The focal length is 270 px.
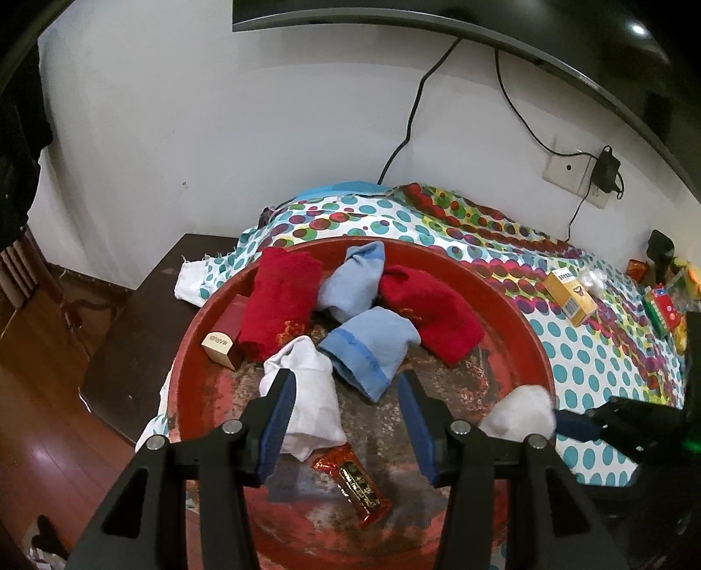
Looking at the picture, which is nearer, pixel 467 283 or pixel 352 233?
pixel 467 283

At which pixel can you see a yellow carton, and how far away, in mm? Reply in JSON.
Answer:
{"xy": [570, 296], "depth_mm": 274}

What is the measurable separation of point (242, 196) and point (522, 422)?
58.3 cm

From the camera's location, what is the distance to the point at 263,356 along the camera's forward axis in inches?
7.89

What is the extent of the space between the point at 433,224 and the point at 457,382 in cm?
25.8

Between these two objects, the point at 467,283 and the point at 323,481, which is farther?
the point at 467,283

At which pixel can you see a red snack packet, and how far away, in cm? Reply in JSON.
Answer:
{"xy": [355, 487], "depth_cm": 14.6}

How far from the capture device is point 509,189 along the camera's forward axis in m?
0.378

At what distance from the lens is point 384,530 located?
0.453ft

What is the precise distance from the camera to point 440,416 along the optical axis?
8.1 cm

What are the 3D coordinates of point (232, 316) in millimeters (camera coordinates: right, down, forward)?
(-99, 12, 220)

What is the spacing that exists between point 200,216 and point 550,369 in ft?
2.347

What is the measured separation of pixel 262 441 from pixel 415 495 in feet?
0.500

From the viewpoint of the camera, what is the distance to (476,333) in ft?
0.710

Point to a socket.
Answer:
(570, 169)

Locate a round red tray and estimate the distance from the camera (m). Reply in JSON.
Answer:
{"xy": [532, 347], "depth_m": 0.209}

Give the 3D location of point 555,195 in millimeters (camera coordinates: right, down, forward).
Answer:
(383, -196, 352)

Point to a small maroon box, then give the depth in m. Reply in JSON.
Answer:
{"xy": [226, 333], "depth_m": 0.207}

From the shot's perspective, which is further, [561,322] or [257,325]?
[561,322]

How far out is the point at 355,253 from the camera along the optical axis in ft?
0.833

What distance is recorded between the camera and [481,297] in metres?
0.266

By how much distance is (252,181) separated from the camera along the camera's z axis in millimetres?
479
